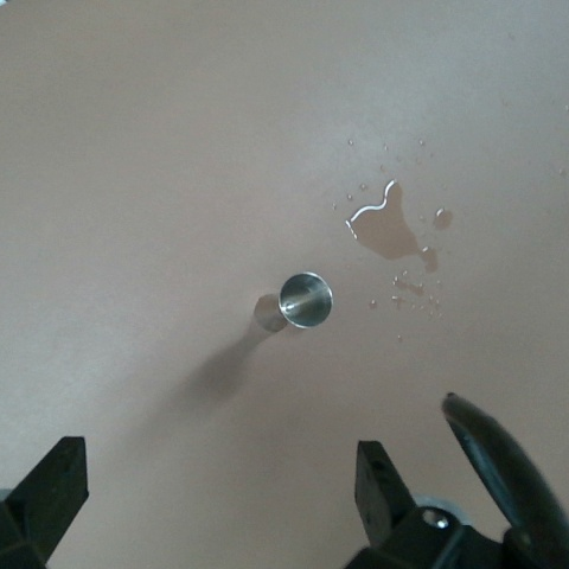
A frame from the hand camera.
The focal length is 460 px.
The left/right displacement of the metal jigger relative to the tool tip is 4.3 centimetres to the right.
In my own camera frame, to point at the metal jigger I have to go up.
The along-axis distance from the fingertips to the metal jigger works out to 24.4 centimetres.
